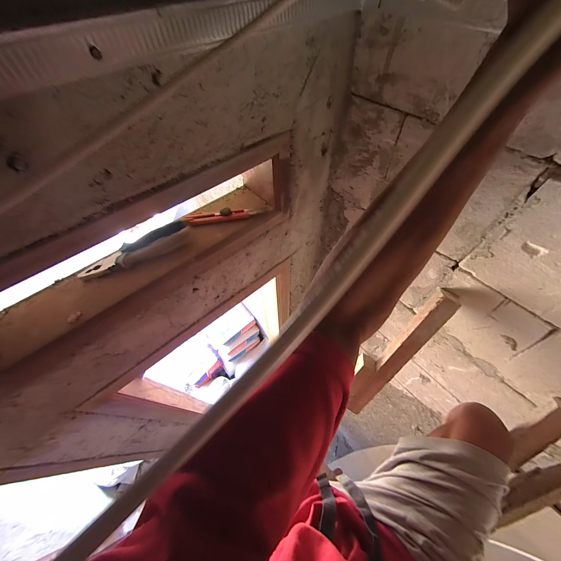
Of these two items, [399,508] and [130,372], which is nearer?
[399,508]

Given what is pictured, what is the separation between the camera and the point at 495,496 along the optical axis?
408mm

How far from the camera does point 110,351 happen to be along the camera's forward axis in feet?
1.479

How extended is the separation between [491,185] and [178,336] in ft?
2.160

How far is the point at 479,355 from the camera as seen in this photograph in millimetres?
541

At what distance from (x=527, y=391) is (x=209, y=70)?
800 millimetres

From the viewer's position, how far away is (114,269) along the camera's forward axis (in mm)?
418

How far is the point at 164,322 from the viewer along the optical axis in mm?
506

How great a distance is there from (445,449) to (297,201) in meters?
0.573

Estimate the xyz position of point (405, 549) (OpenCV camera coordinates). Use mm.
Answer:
(205, 440, 385)

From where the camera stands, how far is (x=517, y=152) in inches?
11.72

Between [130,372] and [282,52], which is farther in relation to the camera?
[130,372]

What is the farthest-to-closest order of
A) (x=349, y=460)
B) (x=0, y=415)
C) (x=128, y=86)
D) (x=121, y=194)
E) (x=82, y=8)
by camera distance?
(x=349, y=460)
(x=0, y=415)
(x=121, y=194)
(x=128, y=86)
(x=82, y=8)

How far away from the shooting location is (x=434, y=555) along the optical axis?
37.8 cm

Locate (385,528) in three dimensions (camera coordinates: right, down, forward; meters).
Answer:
(0.182, 0.430, 0.408)

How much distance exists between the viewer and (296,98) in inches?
14.32

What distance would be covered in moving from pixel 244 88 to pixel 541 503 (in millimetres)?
861

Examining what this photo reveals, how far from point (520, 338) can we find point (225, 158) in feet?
2.006

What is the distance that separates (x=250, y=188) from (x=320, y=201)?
18.6 cm

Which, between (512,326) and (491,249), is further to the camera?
(512,326)

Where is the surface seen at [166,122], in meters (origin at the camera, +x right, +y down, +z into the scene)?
(-0.129, -0.179, 0.267)

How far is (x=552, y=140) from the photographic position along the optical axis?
10.63 inches

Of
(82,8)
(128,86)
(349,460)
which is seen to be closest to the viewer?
(82,8)
